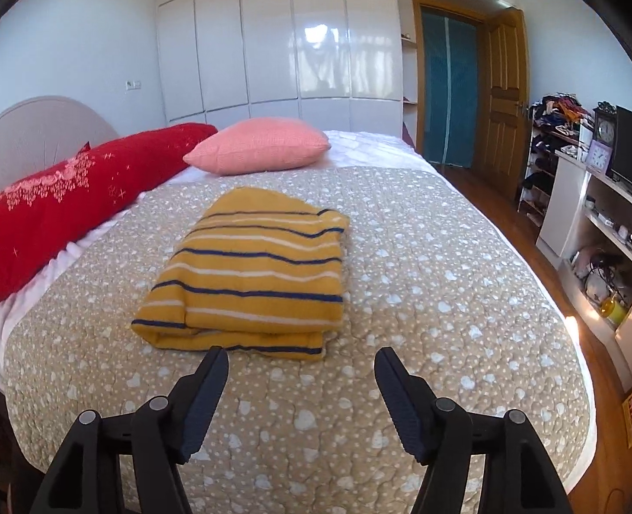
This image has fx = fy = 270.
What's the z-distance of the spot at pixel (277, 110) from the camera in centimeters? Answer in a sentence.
It's about 200.4 cm away.
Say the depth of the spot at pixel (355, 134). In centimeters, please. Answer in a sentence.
The camera is 126.3 cm from the spot at pixel (355, 134).
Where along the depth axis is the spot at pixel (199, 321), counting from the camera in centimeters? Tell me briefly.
Depth: 21.9 cm.
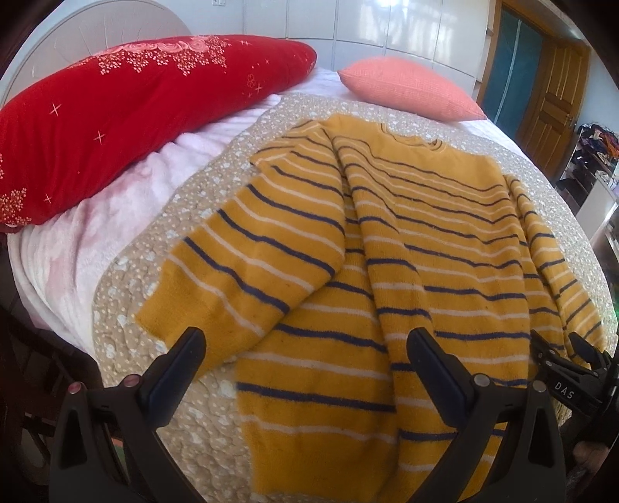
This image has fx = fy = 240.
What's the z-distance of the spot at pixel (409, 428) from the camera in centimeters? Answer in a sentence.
It's about 10.1 cm away.
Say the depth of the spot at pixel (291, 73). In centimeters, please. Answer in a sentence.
The camera is 56.9 cm from the spot at pixel (291, 73).
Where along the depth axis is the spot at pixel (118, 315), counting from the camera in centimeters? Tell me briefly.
Depth: 14.9 cm.
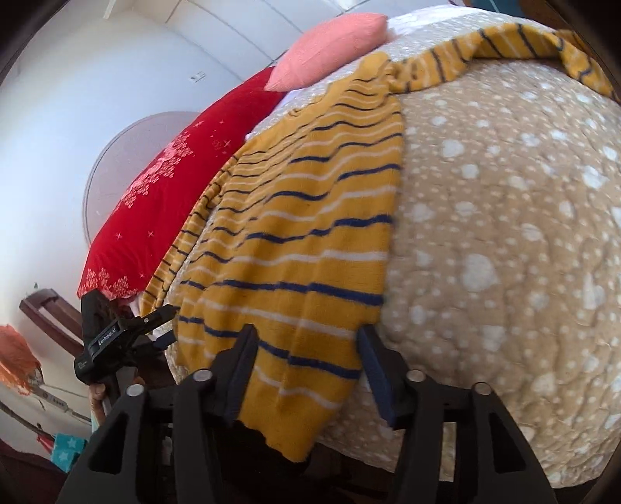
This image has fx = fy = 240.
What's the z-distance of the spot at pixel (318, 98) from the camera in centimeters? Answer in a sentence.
It's about 37.7 cm away.
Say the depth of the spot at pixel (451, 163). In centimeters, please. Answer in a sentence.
The camera is 11.8 cm from the spot at pixel (451, 163).
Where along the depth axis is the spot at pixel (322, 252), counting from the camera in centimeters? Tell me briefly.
Depth: 14.2 cm.
